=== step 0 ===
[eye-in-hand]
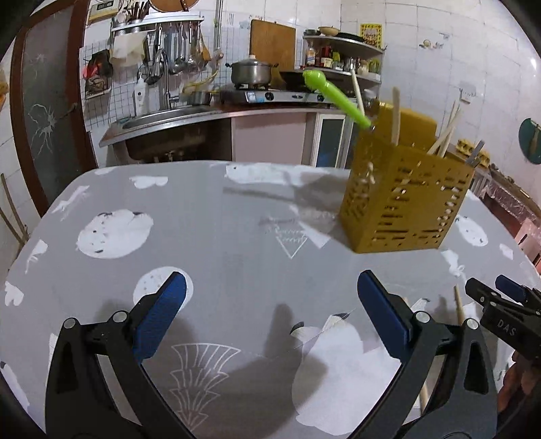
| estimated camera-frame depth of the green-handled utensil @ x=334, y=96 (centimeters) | 15.9 |
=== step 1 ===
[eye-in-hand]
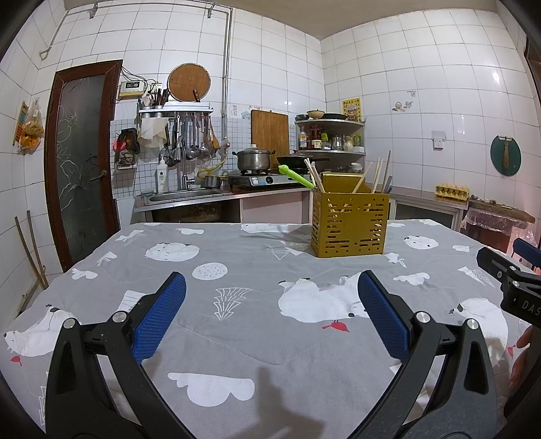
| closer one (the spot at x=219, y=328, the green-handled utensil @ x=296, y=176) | spot at x=219, y=328 |
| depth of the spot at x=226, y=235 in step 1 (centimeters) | 51.7 |
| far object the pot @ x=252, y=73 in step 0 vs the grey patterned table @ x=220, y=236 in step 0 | pot |
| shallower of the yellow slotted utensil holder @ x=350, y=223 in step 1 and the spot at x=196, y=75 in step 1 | yellow slotted utensil holder @ x=350, y=223 in step 1 |
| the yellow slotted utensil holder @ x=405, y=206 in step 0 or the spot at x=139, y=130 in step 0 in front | yellow slotted utensil holder @ x=405, y=206 in step 0 |
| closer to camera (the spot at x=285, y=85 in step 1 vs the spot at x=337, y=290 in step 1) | spot at x=337, y=290 in step 1 |
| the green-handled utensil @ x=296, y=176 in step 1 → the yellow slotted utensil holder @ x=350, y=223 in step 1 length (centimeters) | 14.1 |
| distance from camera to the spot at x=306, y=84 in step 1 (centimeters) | 206.8 |
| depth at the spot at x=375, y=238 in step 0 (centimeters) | 21.4 |
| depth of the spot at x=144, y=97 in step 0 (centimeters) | 96.0 |
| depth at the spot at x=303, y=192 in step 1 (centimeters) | 157.4 |
